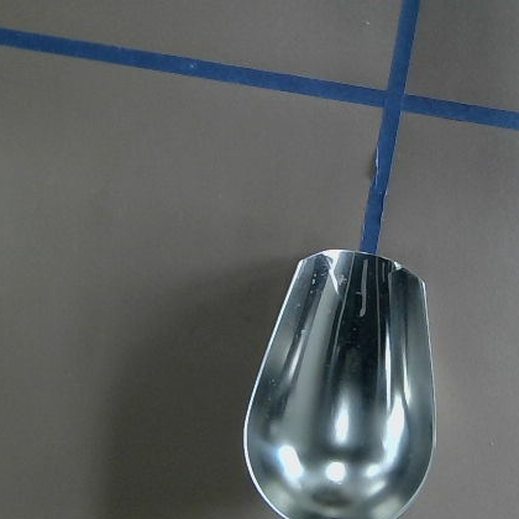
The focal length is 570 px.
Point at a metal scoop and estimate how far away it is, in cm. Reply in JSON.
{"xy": [339, 423], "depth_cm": 30.6}
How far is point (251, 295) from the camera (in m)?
0.33
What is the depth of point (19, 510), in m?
0.33
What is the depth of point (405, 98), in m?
0.33
